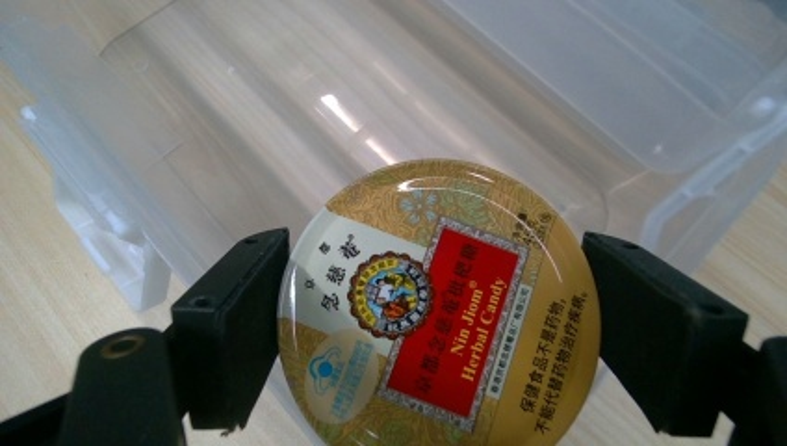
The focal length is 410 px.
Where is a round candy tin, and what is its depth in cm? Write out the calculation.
Pixel: (438, 311)
Opposite edges: (281, 301), (596, 301)
Apparent span = 596 - 281 = 315 px
Actual span ≈ 5.8 cm
Depth = focal length * actual span / apparent span = 410 * 5.8 / 315 = 7.5 cm
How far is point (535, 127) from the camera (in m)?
0.252
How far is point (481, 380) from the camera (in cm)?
7.1
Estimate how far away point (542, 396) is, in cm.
7.1
